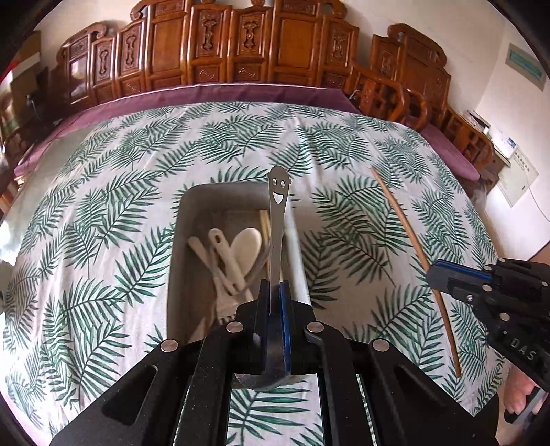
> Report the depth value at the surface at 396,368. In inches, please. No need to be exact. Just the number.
2
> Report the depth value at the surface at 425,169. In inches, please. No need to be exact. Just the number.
17
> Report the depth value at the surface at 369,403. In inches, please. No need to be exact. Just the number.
2
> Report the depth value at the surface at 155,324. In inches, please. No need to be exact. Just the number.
7
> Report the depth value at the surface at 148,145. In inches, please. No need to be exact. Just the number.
14
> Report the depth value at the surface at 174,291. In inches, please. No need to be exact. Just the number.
7
